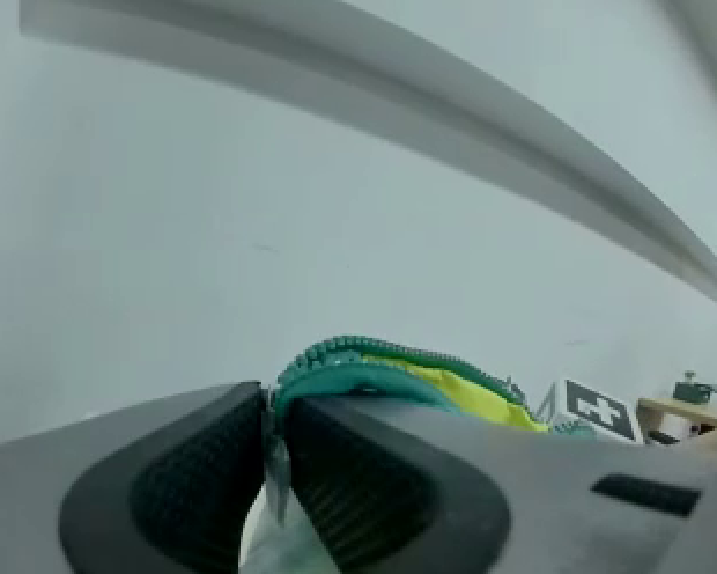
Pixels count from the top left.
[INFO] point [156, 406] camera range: 8.7 cm
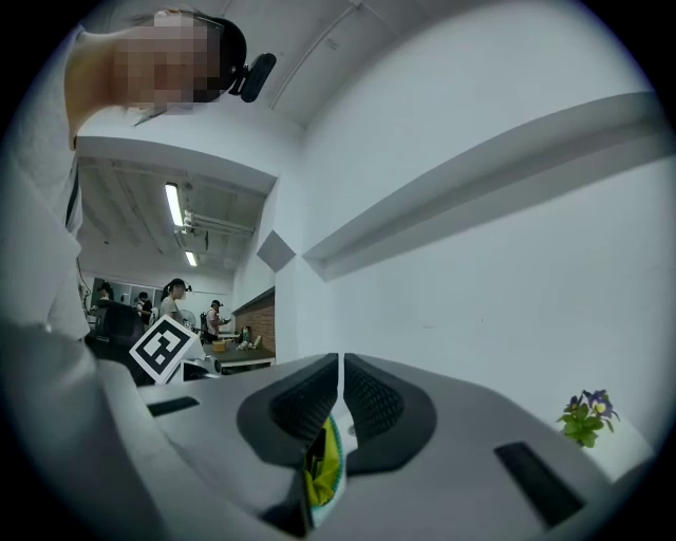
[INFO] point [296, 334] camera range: 80.1 cm
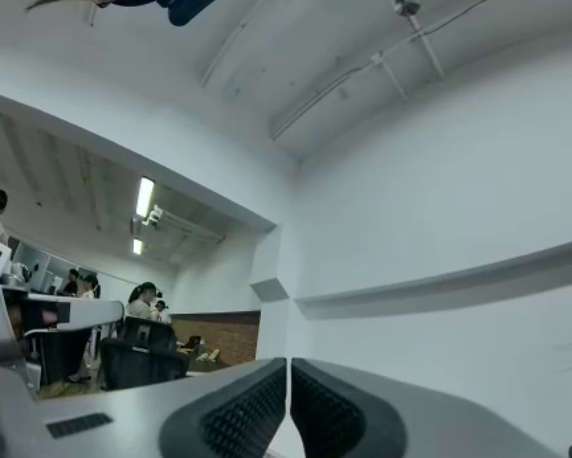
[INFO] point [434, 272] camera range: 85.4 cm
